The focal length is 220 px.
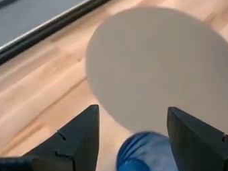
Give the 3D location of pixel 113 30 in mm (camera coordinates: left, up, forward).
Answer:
(2, 123, 482)

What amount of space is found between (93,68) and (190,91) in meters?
0.198

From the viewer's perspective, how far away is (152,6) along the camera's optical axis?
52.1 centimetres

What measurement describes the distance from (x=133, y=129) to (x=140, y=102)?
0.053m

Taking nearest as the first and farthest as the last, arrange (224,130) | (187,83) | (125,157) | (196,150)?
1. (196,150)
2. (125,157)
3. (224,130)
4. (187,83)

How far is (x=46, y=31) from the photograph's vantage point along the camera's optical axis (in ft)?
1.525

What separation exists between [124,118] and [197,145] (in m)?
0.321

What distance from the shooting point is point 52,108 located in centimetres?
39.6

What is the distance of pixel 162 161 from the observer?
0.357 m

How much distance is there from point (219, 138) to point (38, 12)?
1.706m

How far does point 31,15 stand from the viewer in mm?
1551

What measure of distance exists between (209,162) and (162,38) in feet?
1.440

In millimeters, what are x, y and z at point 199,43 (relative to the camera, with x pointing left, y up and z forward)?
(-190, 94, 479)

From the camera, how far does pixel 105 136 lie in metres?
0.378

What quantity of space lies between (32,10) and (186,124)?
171.2 cm

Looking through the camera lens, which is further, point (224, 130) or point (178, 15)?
point (178, 15)

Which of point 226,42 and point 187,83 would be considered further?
point 226,42

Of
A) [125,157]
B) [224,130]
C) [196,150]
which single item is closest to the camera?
[196,150]

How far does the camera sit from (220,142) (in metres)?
0.070

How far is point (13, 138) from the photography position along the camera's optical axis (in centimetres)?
36.8

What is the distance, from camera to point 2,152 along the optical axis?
0.358m

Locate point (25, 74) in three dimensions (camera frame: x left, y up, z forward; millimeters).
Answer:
(171, 20, 423)

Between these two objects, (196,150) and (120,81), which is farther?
(120,81)
